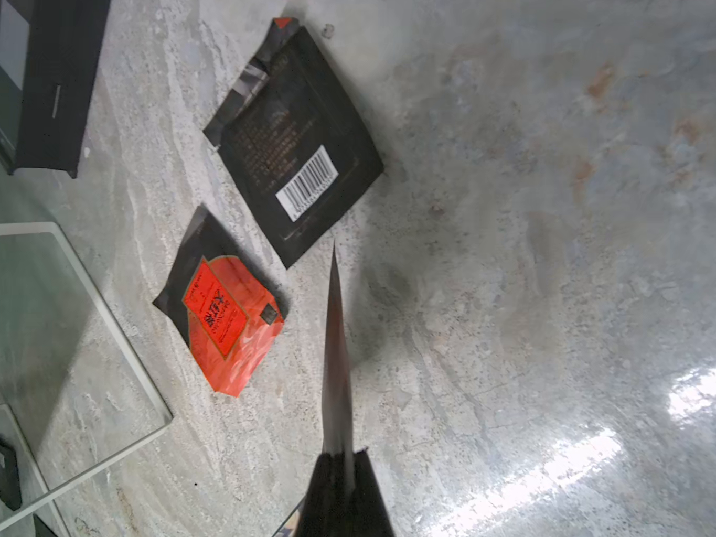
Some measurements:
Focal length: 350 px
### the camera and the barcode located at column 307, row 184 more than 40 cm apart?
no

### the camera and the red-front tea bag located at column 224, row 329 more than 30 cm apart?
no

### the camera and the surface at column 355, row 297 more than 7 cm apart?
yes

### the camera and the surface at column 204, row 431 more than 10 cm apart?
yes

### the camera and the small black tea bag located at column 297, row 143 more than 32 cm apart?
no

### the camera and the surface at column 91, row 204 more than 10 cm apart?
yes

